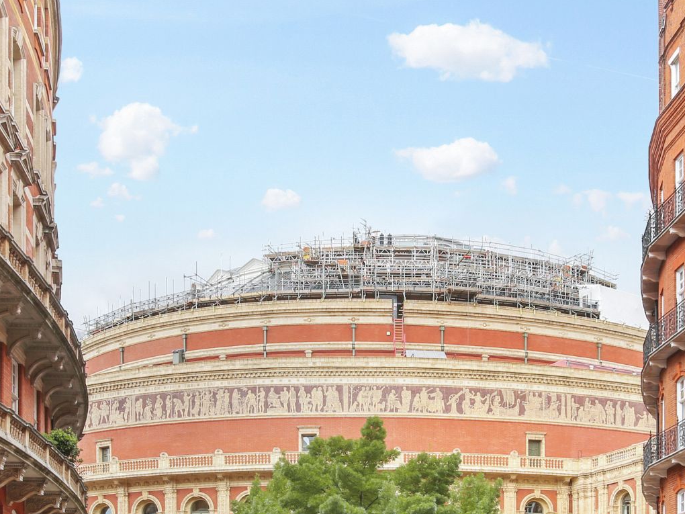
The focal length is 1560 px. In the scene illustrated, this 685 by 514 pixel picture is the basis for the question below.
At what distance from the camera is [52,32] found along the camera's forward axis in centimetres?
4714

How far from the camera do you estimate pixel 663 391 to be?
4617cm

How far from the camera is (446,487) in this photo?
64326mm

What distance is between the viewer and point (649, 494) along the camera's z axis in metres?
47.9

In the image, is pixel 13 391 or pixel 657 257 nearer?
pixel 13 391

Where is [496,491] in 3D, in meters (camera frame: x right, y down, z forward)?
(6.82, 10.37, 68.79)

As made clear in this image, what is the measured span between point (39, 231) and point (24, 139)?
3.44 metres

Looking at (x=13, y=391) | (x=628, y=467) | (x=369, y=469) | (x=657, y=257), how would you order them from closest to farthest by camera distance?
(x=13, y=391)
(x=657, y=257)
(x=369, y=469)
(x=628, y=467)

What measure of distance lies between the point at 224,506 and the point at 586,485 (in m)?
18.5

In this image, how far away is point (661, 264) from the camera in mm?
46070

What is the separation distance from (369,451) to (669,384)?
19739 mm

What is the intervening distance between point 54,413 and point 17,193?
34.2 feet

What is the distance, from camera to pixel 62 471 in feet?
125

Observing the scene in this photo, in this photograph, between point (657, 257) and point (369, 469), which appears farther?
point (369, 469)

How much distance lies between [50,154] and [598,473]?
138 feet

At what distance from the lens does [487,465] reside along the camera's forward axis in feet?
258

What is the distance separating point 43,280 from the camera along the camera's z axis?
36.1m

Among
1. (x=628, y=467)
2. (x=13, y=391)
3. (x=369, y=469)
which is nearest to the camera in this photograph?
(x=13, y=391)

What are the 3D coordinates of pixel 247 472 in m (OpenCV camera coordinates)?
(-4.81, 10.88, 78.54)

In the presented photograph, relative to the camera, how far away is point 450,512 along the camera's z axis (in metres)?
61.6

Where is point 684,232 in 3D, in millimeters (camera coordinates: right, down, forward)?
(9288, -651, 42563)

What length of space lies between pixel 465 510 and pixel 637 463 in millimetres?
13537
